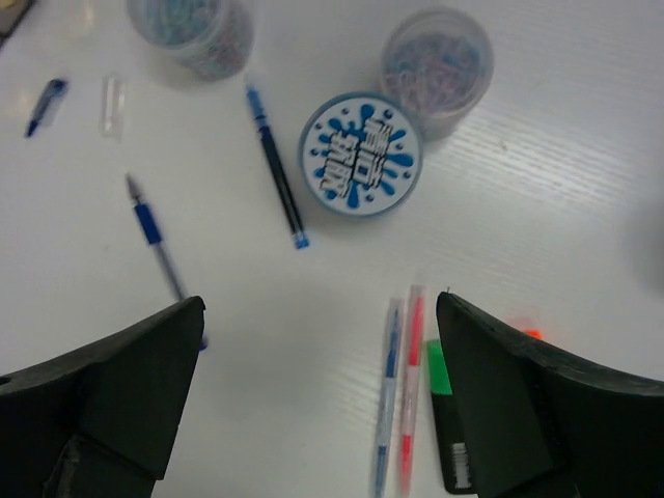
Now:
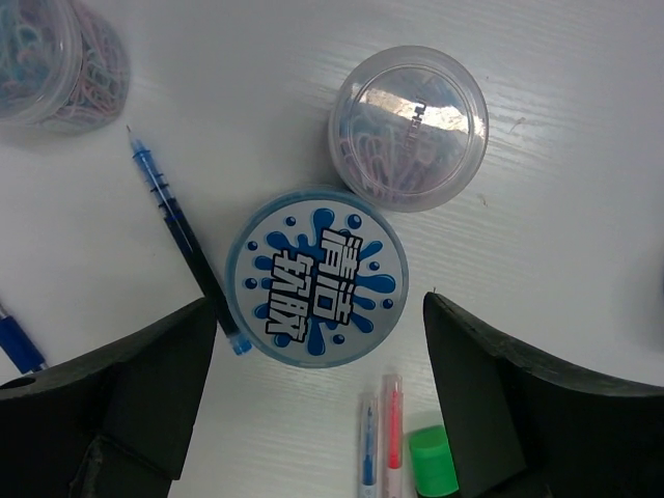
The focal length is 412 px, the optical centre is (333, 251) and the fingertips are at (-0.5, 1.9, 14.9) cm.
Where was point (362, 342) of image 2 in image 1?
[386, 202]
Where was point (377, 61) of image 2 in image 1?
[417, 19]
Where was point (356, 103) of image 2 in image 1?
[399, 46]
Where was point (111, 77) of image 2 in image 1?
[241, 39]
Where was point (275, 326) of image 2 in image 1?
[327, 184]
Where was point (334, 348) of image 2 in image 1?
[366, 204]
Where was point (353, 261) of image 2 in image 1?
[385, 142]
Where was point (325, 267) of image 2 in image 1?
[365, 145]
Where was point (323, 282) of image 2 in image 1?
[363, 155]
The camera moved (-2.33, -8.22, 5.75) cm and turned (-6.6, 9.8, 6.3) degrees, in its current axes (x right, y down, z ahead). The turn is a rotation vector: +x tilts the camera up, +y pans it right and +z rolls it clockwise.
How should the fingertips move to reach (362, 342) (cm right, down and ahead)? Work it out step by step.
Same point in image 1: (386, 202)
Lens distortion: small
Corrected for the turn = (386, 202) rotated by (6.6, -9.8, -6.3) degrees = (307, 152)
Shift in y = 152 - 342 = -190 px
Pixels from centre = 152 - 251 = -99 px
Depth = (focal length * move down - pixels from centre * move ahead) / shift = (412 * (-8.22) - (-99) * 5.75) / (-190) = (-3386.64 - (-569.25)) / (-190) = -2817.39 / (-190) = 14.8 cm
Right of the camera = (x - centre x) * depth / focal length = (362 - 333) * 14.8 / 412 = 1.0 cm
Down from the camera = (y - centre y) * depth / focal length = (342 - 251) * 14.8 / 412 = 3.3 cm
From the fingertips = (right, down, depth) - fingertips = (1.0, 3.3, 14.8) - (-0.5, 1.9, 14.9) = (1.5, 1.4, -0.1) cm
Between the fingers? yes
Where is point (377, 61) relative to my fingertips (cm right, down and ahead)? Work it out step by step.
Same point in image 1: (417, 19)
Lens distortion: small
Corrected for the turn = (417, 19) rotated by (6.6, -9.8, -6.3) degrees = (319, -48)
Shift in y = -48 - 61 = -109 px
Pixels from centre = -48 - 251 = -299 px
Depth = (focal length * move down - pixels from centre * move ahead) / shift = (412 * (-8.22) - (-299) * 5.75) / (-109) = (-3386.64 - (-1719.25)) / (-109) = -1667.39 / (-109) = 15.3 cm
Right of the camera = (x - centre x) * depth / focal length = (377 - 333) * 15.3 / 412 = 1.6 cm
Down from the camera = (y - centre y) * depth / focal length = (61 - 251) * 15.3 / 412 = -7.1 cm
From the fingertips = (right, down, depth) - fingertips = (1.6, -7.1, 15.3) - (-0.5, 1.9, 14.9) = (2.1, -9.0, 0.4) cm
Between the fingers? no
